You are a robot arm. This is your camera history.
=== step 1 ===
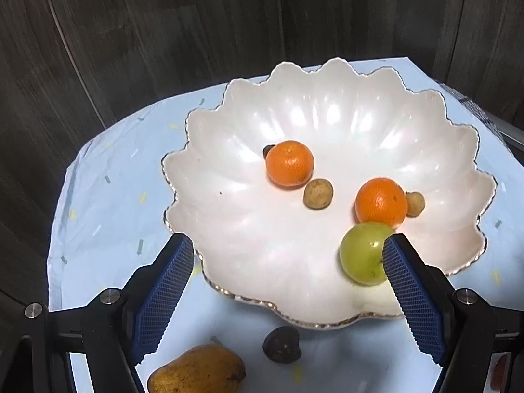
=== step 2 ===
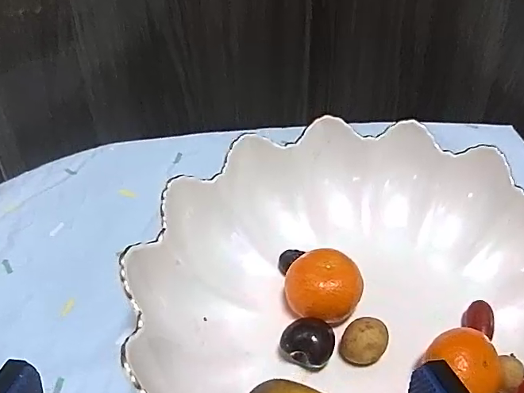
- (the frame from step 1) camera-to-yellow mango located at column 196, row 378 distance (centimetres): 14.9
